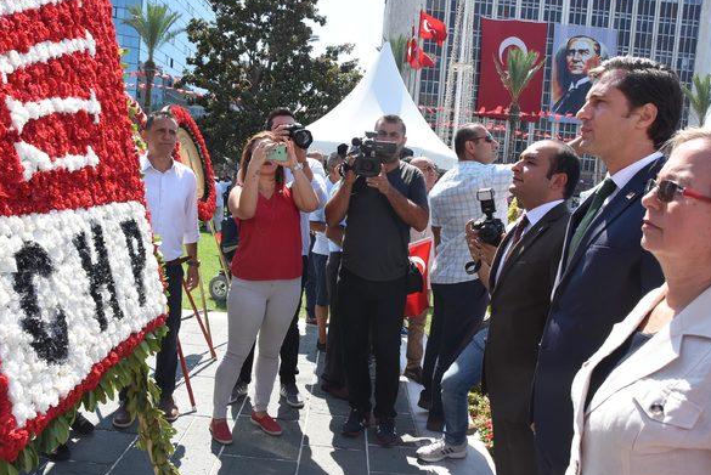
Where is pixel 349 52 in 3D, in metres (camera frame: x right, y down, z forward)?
(-0.26, -7.98, 28.34)

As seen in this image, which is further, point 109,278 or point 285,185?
point 285,185

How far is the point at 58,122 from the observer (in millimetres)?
1953

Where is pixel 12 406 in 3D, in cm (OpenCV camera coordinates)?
(-80, 40, 155)

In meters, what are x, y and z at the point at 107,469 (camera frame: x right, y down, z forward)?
(-1.37, 1.28, 3.62)

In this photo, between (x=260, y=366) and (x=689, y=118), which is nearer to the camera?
(x=260, y=366)

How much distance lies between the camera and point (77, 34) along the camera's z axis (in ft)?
7.11

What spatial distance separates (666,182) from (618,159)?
840 mm

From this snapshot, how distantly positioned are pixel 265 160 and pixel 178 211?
91 centimetres

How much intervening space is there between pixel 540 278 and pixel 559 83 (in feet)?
197

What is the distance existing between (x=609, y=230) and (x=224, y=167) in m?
32.6

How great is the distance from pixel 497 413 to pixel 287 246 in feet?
6.04

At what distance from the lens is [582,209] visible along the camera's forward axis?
2.54 m

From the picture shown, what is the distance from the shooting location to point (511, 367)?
2.81 m

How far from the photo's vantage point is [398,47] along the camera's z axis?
50097mm

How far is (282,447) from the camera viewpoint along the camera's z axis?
4125 millimetres

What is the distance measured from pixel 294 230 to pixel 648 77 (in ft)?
8.14

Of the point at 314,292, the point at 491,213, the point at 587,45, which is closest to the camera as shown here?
the point at 491,213

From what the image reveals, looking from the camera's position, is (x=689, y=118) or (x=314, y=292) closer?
(x=314, y=292)

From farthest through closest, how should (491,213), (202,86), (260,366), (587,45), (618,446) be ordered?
(587,45) > (202,86) > (260,366) > (491,213) > (618,446)

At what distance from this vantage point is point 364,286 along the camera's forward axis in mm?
4305

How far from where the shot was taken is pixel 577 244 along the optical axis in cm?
230

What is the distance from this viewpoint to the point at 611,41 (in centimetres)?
5940
